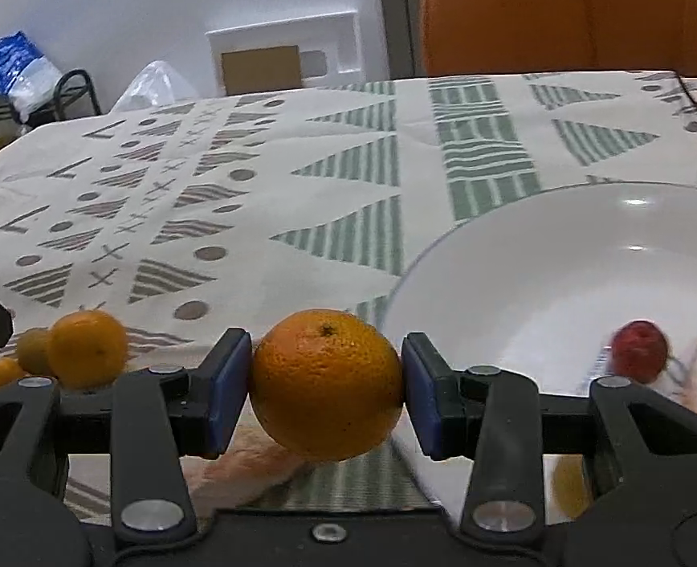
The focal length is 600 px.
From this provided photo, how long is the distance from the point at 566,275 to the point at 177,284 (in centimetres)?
19.9

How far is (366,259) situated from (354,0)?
149.3 centimetres

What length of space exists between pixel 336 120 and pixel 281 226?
15.0 cm

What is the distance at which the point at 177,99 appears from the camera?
1.610 m

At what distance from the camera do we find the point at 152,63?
5.741 feet

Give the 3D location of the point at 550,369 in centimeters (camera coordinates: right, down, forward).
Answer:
(8.1, 3.6, 23.0)

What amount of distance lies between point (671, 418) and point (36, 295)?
339mm

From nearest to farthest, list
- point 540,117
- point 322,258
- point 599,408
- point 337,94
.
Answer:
1. point 599,408
2. point 322,258
3. point 540,117
4. point 337,94

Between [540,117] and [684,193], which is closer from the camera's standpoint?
[684,193]

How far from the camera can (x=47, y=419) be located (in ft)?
0.257

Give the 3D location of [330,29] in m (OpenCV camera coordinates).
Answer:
(-0.050, -0.727, 1.616)

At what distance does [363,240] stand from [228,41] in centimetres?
153.7

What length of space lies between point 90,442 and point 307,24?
1711mm

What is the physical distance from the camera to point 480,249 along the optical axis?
257 millimetres

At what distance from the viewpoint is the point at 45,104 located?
5.619 ft

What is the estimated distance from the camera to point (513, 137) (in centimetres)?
39.8

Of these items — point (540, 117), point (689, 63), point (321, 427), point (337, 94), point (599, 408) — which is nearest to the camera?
point (599, 408)

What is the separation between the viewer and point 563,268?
0.260m

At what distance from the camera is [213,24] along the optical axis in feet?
5.473

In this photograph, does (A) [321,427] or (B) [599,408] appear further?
(A) [321,427]

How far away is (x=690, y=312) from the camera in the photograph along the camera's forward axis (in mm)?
234

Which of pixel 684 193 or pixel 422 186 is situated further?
pixel 422 186

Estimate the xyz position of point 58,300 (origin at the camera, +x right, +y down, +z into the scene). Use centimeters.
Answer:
(-16.8, 1.4, 32.2)
